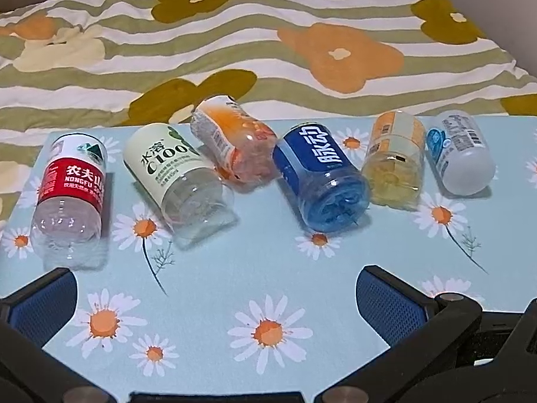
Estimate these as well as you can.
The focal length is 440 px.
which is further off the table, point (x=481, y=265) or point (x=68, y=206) Point (x=68, y=206)
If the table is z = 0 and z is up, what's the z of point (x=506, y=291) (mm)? About 0 mm
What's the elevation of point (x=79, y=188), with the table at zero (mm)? About 54 mm
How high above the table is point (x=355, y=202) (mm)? About 31 mm
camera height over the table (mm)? About 313 mm
